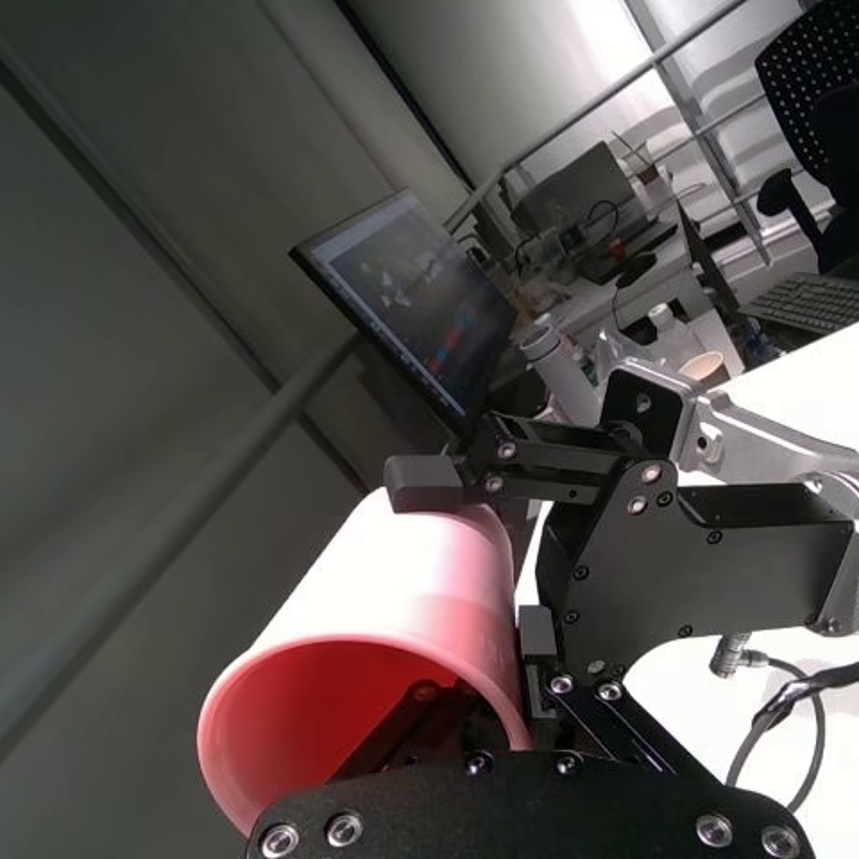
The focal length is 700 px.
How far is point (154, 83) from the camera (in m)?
1.501
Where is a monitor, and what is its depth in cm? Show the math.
Location: (417, 314)
Edge pixels: (346, 219), (491, 375)
Size in pixels = √((491 − 346)² + (375 − 219)²) = 213 px
True size ≈ 37.5 cm
Distance = focal length × true size ÷ size in pixels = 700 × 37.5 ÷ 213 = 123.2 cm
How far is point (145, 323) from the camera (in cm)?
120.5
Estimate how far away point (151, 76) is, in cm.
149.8
